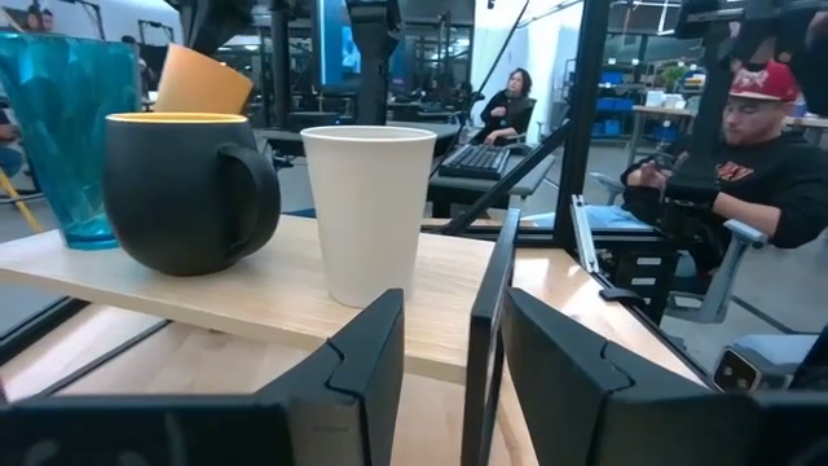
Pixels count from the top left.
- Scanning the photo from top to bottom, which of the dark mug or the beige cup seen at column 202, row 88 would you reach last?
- The dark mug
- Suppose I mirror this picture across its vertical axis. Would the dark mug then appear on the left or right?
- Right
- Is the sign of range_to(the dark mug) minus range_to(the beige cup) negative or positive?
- Negative
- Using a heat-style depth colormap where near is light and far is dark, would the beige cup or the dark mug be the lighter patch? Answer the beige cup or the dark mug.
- The dark mug
